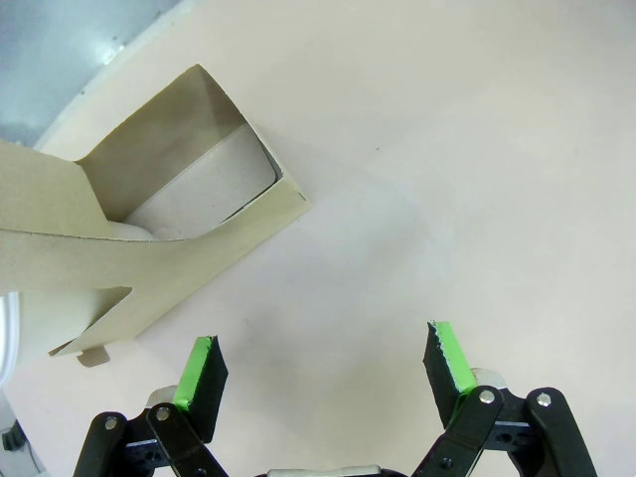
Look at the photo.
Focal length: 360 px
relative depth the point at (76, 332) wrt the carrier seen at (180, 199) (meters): -0.094
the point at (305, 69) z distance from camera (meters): 0.256
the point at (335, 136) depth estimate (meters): 0.248
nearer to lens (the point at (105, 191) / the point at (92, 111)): point at (105, 191)
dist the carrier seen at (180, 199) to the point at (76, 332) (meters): 0.129
